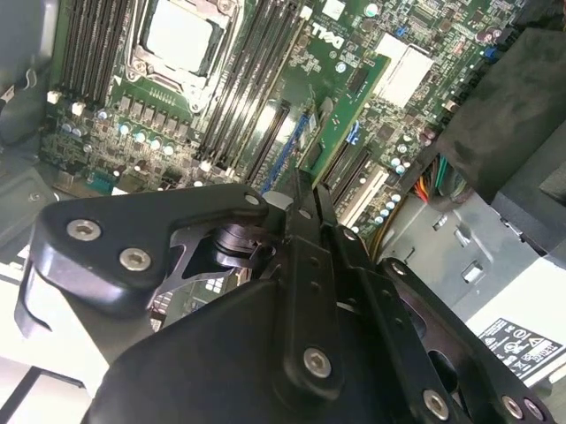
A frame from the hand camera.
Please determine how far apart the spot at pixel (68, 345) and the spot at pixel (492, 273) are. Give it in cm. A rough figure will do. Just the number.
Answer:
22
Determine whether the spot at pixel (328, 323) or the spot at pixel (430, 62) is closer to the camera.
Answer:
spot at pixel (328, 323)
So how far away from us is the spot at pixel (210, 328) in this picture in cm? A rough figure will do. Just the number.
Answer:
7
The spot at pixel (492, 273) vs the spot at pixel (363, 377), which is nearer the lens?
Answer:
spot at pixel (363, 377)
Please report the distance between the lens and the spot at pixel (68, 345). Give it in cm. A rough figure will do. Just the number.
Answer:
7
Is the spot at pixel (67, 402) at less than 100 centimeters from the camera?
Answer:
no
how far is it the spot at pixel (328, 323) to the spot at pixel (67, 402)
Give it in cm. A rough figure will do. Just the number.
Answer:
177
